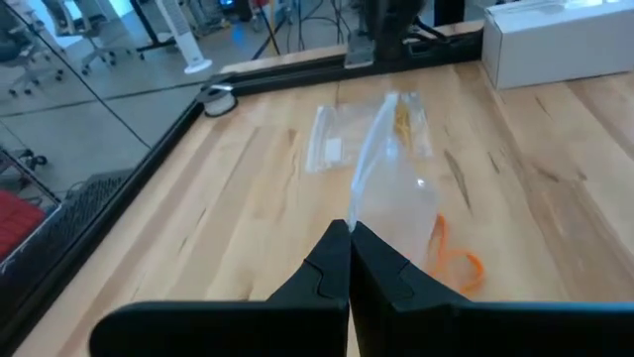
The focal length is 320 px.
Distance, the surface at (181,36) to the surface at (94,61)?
The distance is about 260.8 centimetres.
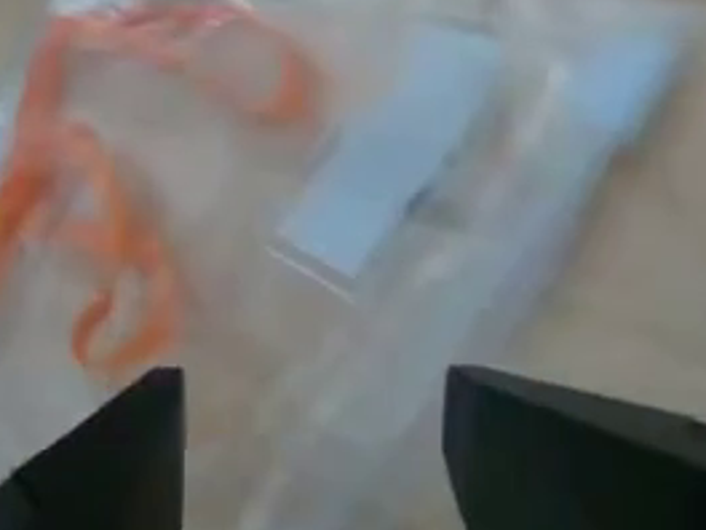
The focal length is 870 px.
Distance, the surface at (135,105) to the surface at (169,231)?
The distance is about 3.7 centimetres.
